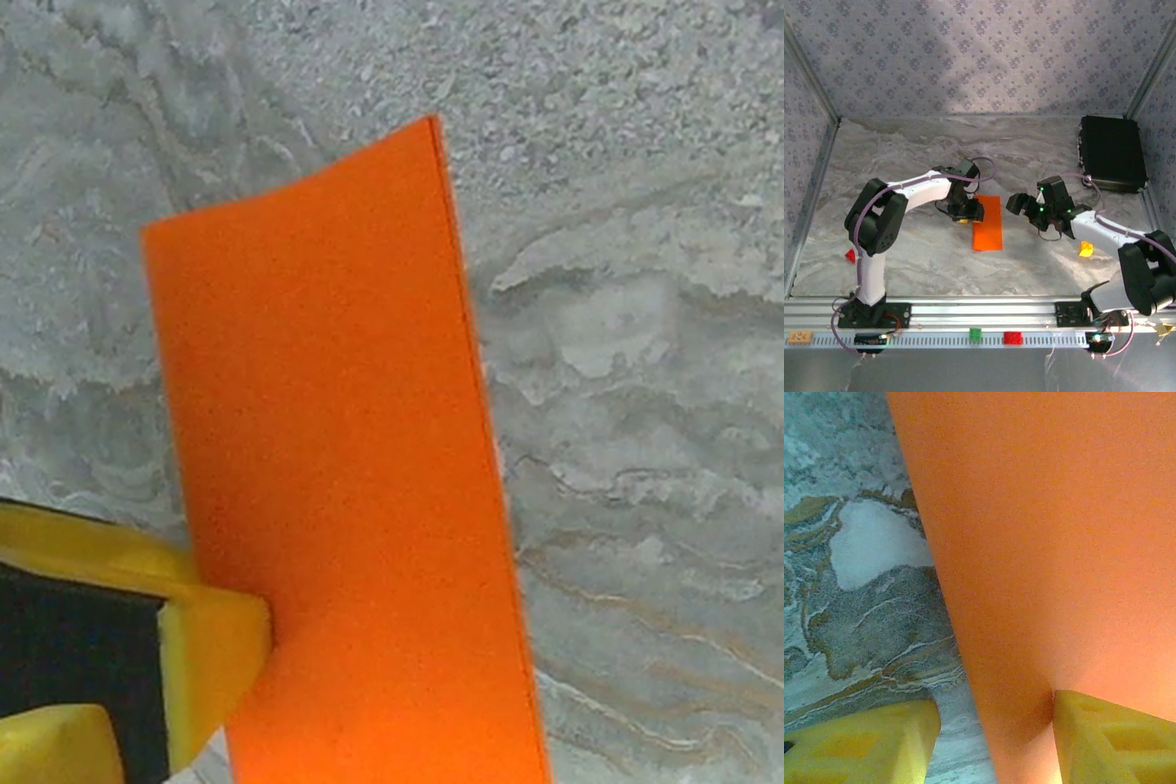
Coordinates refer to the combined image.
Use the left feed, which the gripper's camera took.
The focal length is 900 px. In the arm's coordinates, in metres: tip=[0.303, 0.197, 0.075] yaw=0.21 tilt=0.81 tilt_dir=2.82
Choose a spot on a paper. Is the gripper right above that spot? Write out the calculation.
Paper: at (351, 542)
Spot straight below the gripper: (768, 612)
Error right in the picture ≈ -0.096 m
Error up in the picture ≈ -0.001 m
Picture right, in the arm's axes = (cos(yaw), sin(yaw)) = (cos(0.21), sin(0.21)) = (0.978, 0.208)
Picture up, in the arm's axes = (-sin(yaw), cos(yaw)) = (-0.208, 0.978)
Move = error right · picture right + error up · picture up = -0.096 · (0.978, 0.208) + (-0.001) · (-0.208, 0.978) = (-0.094, -0.021) m
Goal = tip + move = (0.303, 0.197) + (-0.094, -0.021) = (0.209, 0.176) m
Distance to move = √((-0.094)² + (-0.021)²) = 0.096 m
Lined up (within 0.02 m)? 0.096 ≥ 0.02, so no
